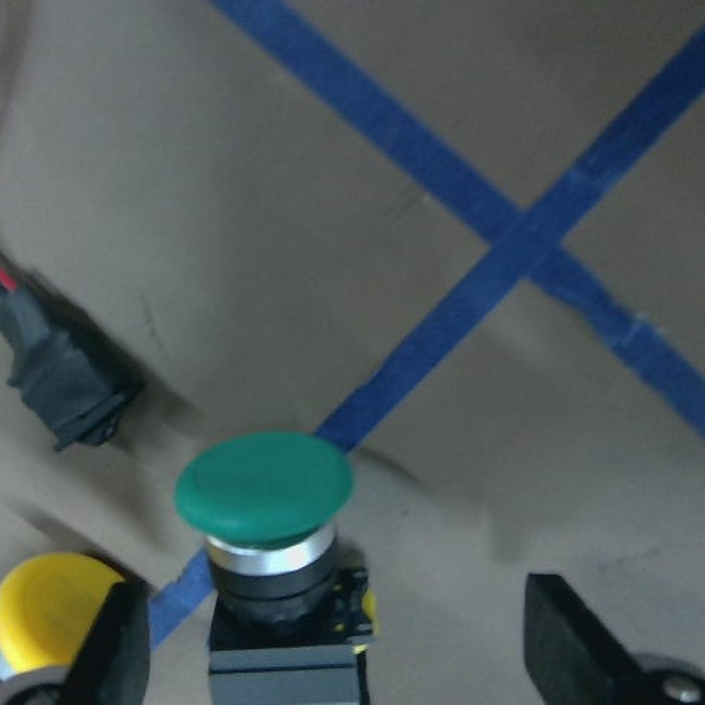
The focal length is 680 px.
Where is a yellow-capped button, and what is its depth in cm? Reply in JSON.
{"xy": [50, 598], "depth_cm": 15.9}
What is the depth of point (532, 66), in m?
0.14
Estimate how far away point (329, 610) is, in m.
0.15
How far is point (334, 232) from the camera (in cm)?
15.1
